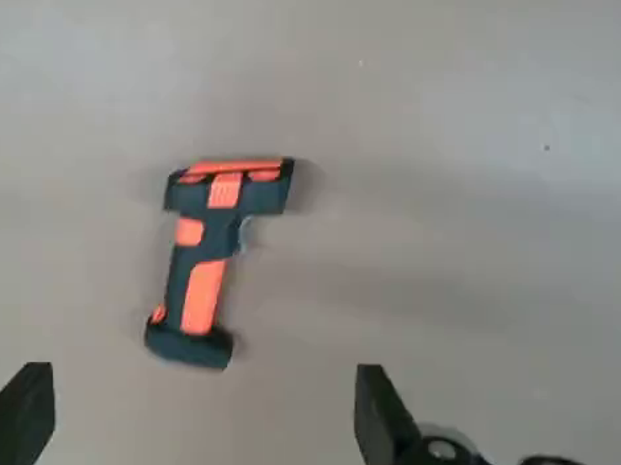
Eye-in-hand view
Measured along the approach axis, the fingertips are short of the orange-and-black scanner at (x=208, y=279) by two hundred seventy-eight millimetres.
